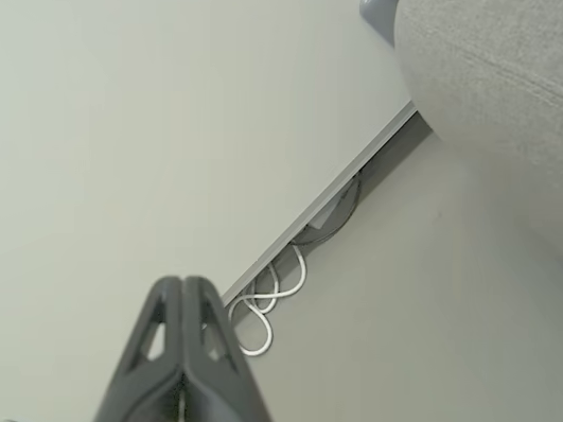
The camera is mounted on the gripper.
### Next: point [99, 172] or point [547, 192], which is closer to the camera?
point [547, 192]

### What's the depth of point [491, 256] in this frame? Roughly is fine.
26 inches

### What's the distance from my viewpoint to point [309, 213]? Roughly is fine.
34 inches

### Measure point [547, 192] to point [52, 174], straight line. Roughly is fine.
24 inches

### Is point [183, 152] farther from the camera than point [101, 5], or is it the other way around?
point [183, 152]

